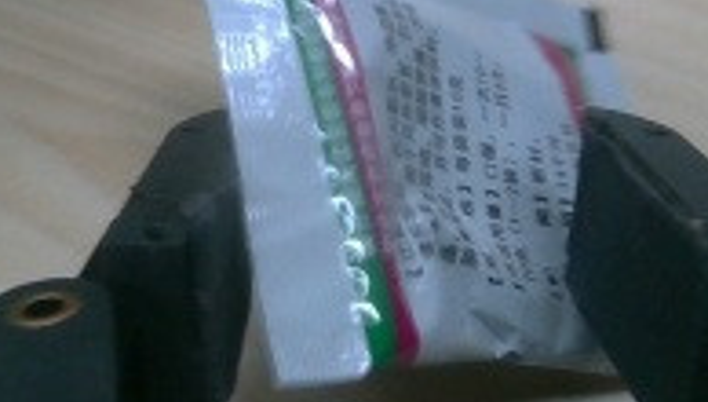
Operator: Work out how far pixel [136, 264] is from the camera's viewpoint.
Robot: 7.0 centimeters.
Operator: Point to the loose sachet.
Robot: [399, 162]
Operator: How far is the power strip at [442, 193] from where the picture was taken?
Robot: This photo doesn't show any power strip.
